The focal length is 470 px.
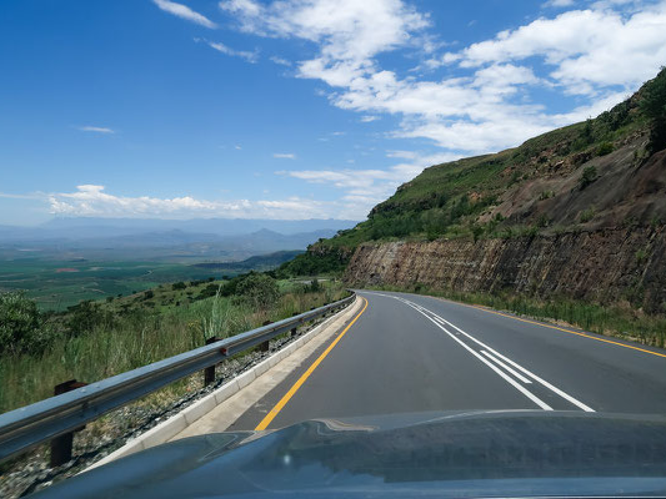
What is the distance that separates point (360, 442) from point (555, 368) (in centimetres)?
725

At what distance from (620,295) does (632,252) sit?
2.30 metres

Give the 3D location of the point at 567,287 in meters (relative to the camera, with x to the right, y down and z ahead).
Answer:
(13.35, 2.17, 27.03)

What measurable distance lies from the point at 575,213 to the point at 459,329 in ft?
74.4

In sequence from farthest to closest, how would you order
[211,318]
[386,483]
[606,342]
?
1. [606,342]
2. [211,318]
3. [386,483]

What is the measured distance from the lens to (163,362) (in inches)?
218

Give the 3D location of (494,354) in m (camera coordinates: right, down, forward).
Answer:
(3.72, 2.44, 10.96)

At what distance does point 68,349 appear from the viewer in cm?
704

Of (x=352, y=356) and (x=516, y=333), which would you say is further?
(x=516, y=333)

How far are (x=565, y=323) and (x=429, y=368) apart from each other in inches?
489

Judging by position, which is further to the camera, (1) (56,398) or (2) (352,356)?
(2) (352,356)

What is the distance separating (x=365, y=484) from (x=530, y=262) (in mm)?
34116

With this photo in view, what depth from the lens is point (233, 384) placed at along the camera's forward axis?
7.10 m

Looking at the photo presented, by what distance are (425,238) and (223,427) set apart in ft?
207

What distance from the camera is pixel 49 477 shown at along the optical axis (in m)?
3.91

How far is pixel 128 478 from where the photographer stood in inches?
111

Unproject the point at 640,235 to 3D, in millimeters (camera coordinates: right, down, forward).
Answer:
(14600, -678, 22622)

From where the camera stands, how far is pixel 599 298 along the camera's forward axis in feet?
77.2

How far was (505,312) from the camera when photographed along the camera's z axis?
2554 centimetres

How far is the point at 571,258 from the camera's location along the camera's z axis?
28.2 meters

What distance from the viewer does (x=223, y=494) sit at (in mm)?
2411

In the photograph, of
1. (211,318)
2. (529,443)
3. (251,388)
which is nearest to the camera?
(529,443)
